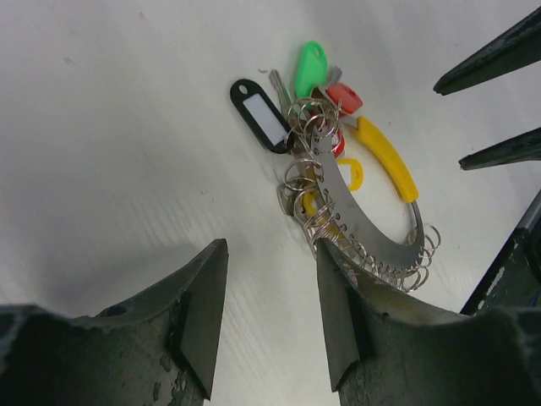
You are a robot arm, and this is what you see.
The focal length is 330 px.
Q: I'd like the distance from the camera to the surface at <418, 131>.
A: 10.9 in
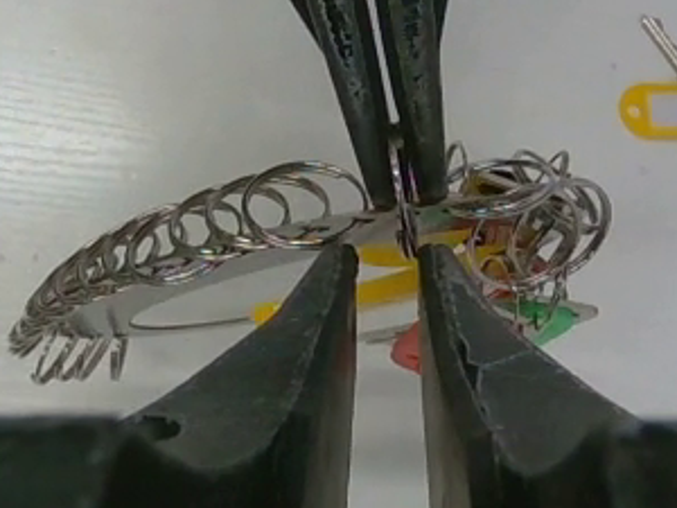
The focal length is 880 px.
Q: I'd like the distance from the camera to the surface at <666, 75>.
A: 13.4 in
